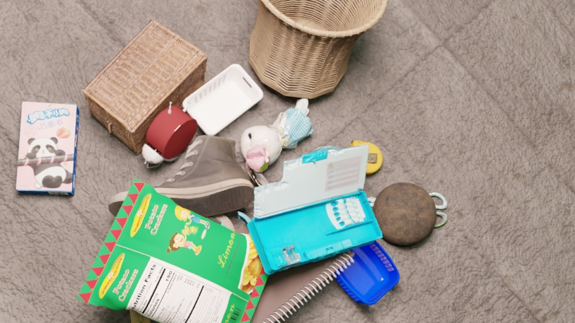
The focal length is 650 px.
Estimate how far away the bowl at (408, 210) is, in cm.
118.8
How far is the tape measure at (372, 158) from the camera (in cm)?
121.6
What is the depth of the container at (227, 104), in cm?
116.2
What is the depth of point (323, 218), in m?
1.02
